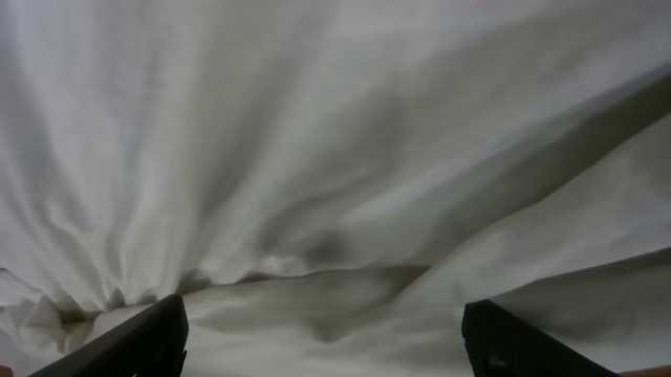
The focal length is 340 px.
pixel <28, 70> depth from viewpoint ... 0.107 metres.
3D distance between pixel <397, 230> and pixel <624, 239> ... 0.051 metres.
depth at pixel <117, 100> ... 0.102 metres.
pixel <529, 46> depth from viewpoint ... 0.063 metres.
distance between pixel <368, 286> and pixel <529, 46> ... 0.078 metres.
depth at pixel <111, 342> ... 0.064 metres.
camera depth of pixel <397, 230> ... 0.096 metres.
